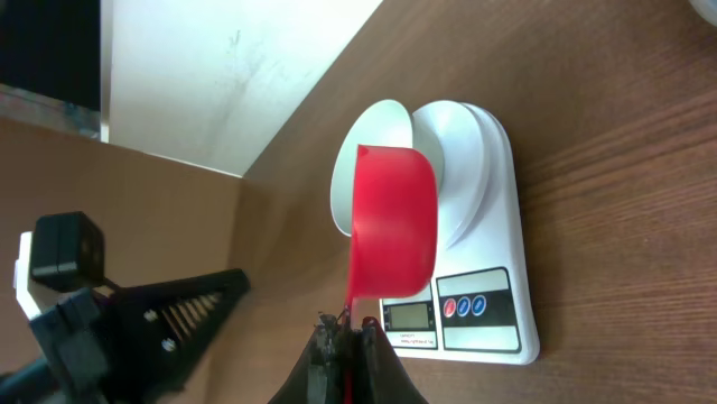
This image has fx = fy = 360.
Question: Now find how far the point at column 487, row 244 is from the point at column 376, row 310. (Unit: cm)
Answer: It comes to 17.0 centimeters.

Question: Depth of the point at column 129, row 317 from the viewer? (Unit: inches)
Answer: Somewhere near 8.2 inches.

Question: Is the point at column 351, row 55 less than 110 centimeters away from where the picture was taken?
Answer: yes

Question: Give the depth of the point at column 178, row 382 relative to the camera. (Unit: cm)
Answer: 20.7 centimeters, roughly.

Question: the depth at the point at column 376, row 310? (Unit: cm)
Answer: I'd say 39.0 centimeters.

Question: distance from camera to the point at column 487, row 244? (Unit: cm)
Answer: It's roughly 26.2 centimeters from the lens.

